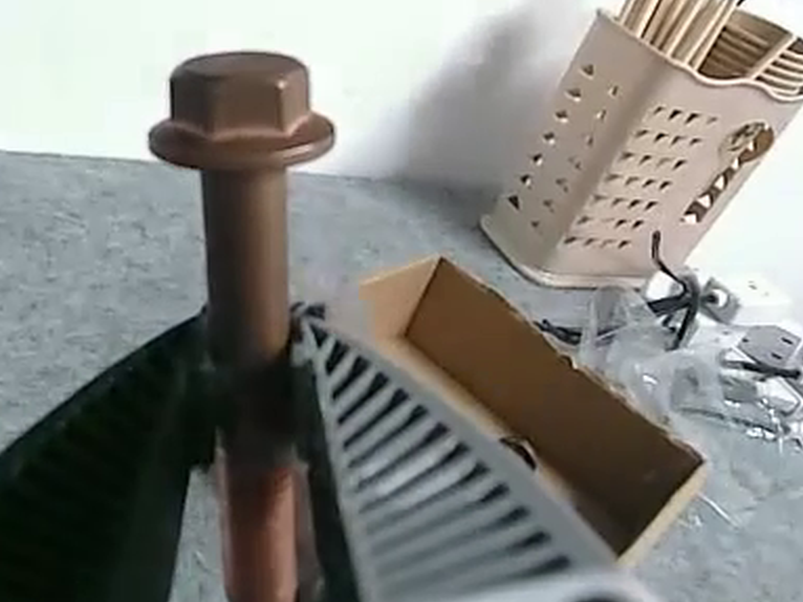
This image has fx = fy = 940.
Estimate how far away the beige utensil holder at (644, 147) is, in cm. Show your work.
Real span ≈ 15.2 cm
Edge pixels: (571, 284), (693, 71)
Apparent span = √((693 − 571)² + (284 − 71)²) = 245 px
Distance from the camera = focal length × real span ÷ apparent span = 940 × 15.2 ÷ 245 = 58.3 cm
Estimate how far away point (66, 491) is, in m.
0.096
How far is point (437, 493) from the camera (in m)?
0.089
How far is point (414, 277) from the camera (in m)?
0.438
